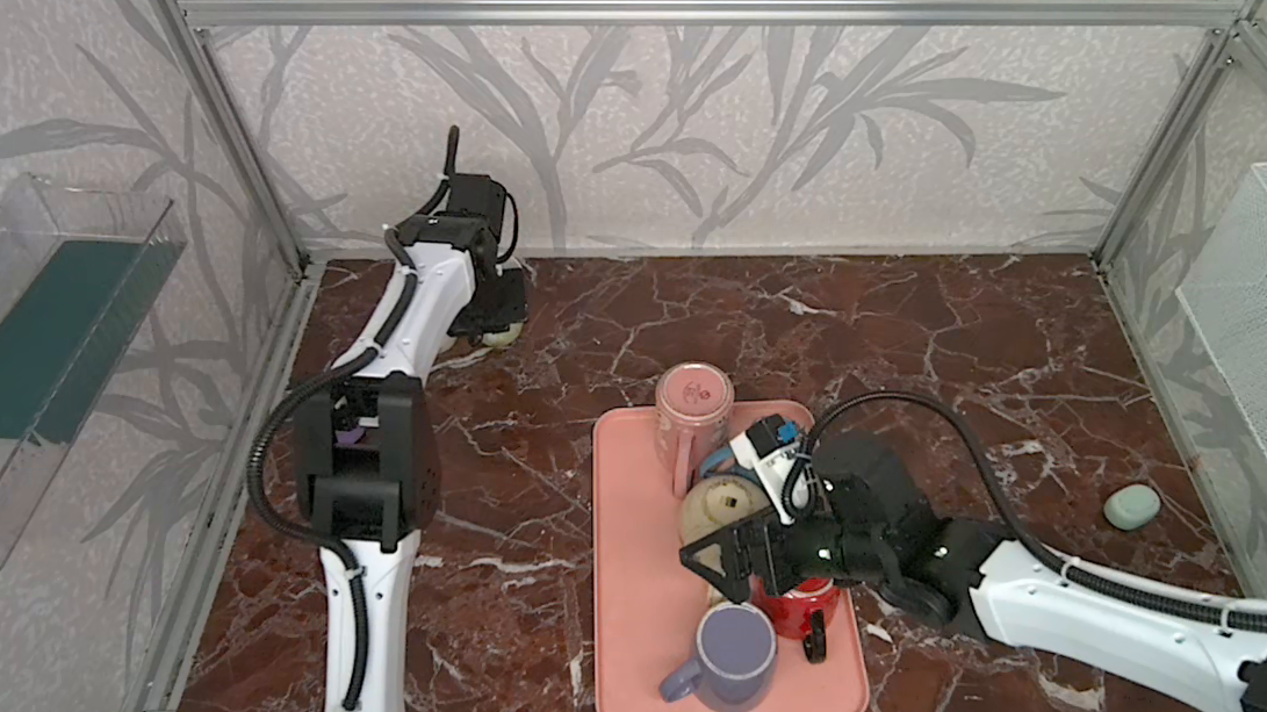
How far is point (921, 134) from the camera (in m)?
1.139
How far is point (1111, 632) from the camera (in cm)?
52.2
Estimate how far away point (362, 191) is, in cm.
119.9
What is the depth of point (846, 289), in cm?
121.2
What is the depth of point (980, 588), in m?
0.591
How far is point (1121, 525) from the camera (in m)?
0.965
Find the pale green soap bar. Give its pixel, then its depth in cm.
(1129, 508), 95.9 cm
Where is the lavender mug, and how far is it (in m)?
(731, 667), 0.778 m
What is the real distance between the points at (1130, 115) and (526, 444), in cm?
88.7
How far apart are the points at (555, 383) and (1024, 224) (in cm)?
72.6
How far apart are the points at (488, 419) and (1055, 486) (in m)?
0.686
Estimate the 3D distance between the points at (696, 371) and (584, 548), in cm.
23.3
